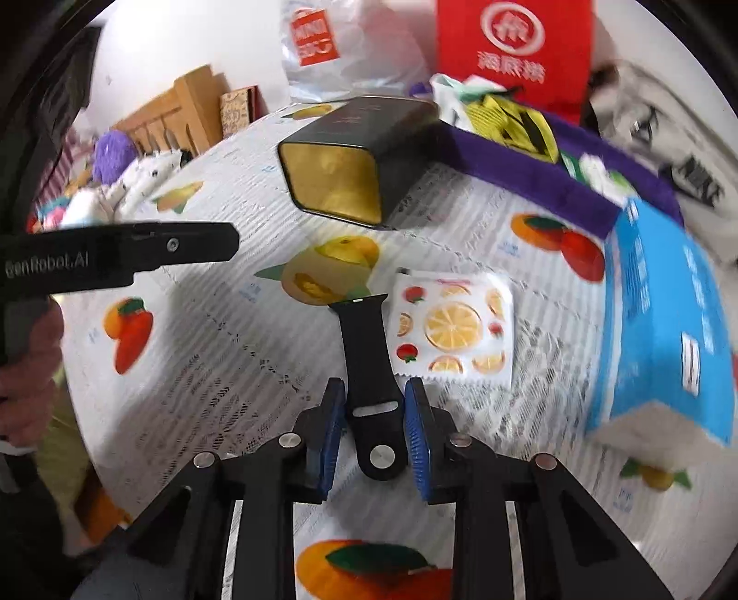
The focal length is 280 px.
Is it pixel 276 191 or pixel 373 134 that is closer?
pixel 373 134

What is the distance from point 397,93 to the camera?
33.4 centimetres

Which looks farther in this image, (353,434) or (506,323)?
(506,323)

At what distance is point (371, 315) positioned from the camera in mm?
149

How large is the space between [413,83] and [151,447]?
1.708 ft

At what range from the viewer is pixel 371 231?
189 millimetres

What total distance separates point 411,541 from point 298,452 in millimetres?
68

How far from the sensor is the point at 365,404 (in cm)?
12.1

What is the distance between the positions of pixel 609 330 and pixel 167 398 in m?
0.26

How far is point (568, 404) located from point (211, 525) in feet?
0.51

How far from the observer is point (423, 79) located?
1.091 ft

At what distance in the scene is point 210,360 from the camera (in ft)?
0.46

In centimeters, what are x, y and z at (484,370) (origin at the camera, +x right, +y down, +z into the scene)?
(5.3, 2.8, 13.0)

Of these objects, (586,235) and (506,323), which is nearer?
(506,323)

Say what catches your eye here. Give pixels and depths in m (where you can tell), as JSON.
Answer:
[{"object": "blue tissue pack", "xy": [669, 314]}, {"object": "black watch strap", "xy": [369, 351], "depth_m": 0.137}, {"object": "fruit-print wipe packet", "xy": [455, 328], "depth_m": 0.142}]

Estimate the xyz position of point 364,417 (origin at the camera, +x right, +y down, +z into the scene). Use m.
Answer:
(-0.004, 0.045, 0.118)

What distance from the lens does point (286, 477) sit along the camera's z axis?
2.47 inches

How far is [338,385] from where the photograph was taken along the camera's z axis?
11.3 centimetres
